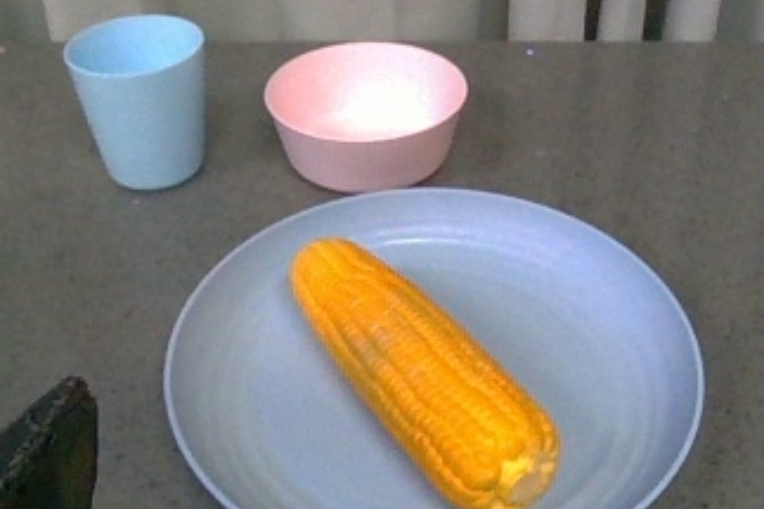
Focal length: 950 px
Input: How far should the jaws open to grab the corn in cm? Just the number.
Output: 4.9
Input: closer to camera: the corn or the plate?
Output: corn
